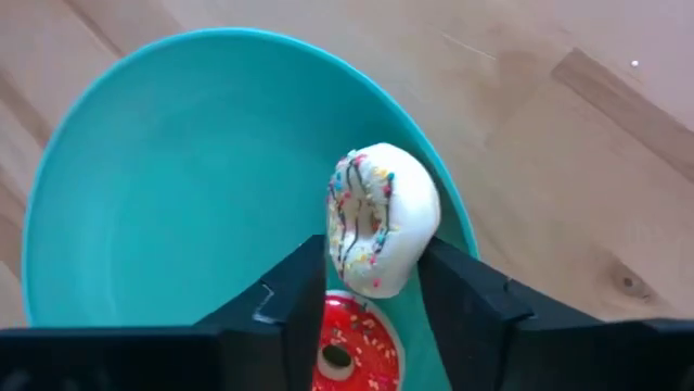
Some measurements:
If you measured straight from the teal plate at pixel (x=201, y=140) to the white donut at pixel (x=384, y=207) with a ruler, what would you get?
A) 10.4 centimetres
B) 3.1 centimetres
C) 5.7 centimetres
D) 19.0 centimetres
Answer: A
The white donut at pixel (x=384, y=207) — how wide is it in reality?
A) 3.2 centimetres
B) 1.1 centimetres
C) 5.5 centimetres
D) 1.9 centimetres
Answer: A
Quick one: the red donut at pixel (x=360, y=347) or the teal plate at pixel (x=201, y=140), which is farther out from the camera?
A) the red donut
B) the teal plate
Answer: B
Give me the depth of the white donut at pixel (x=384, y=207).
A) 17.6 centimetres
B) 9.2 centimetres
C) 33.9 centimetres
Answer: B
